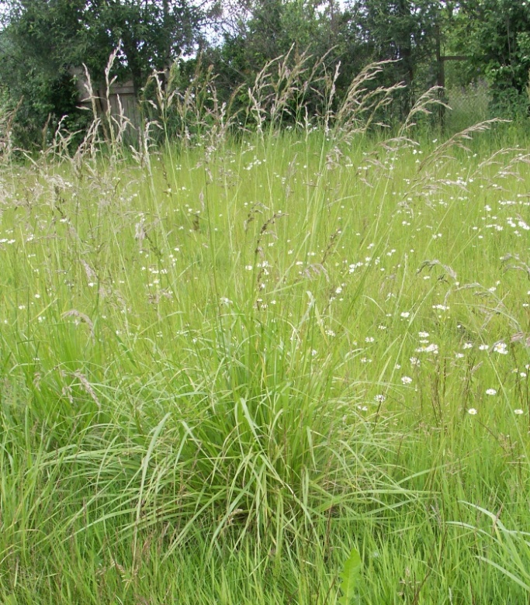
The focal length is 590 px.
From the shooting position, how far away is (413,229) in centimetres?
445

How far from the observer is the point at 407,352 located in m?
2.77

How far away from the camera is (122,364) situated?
2289mm

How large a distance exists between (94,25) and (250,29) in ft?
9.14

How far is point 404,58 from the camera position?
396 inches

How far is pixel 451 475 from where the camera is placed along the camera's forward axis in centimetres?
189

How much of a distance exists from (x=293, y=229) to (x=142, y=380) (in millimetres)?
2480

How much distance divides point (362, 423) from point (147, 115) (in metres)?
10.9

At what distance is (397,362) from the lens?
8.83 feet

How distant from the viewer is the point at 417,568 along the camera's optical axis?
156cm

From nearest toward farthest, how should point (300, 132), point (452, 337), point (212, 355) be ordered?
point (212, 355)
point (452, 337)
point (300, 132)

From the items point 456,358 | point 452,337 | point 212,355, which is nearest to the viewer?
point 212,355

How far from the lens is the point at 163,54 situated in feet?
36.2

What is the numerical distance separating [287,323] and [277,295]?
7.2 inches

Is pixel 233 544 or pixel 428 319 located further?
pixel 428 319

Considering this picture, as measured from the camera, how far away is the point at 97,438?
6.88 ft

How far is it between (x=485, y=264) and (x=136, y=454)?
2.81 metres

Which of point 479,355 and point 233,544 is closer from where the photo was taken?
point 233,544

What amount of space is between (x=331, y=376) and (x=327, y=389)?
0.06m

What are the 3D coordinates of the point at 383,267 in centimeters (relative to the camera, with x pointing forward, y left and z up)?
(388, -78, 23)

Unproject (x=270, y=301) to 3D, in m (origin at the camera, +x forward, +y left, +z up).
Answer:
(2.27, -0.02, 0.00)

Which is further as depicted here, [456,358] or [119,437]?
[456,358]

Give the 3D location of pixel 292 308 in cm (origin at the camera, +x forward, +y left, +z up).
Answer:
(252, -12, -2)
